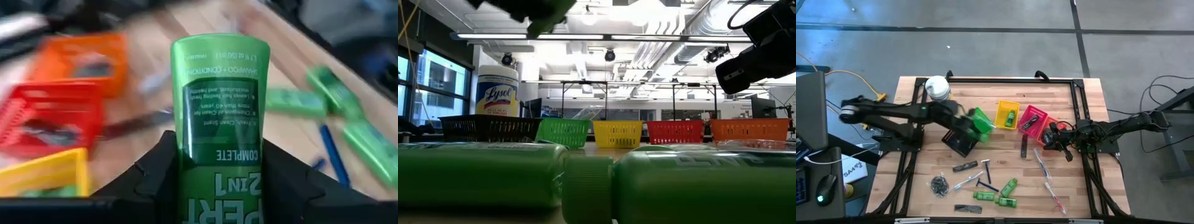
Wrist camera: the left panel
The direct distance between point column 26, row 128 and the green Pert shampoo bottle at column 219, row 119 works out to 41.3 cm.
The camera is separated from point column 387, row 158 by 30.3 cm.
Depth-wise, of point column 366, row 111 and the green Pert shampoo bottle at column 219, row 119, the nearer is the green Pert shampoo bottle at column 219, row 119.
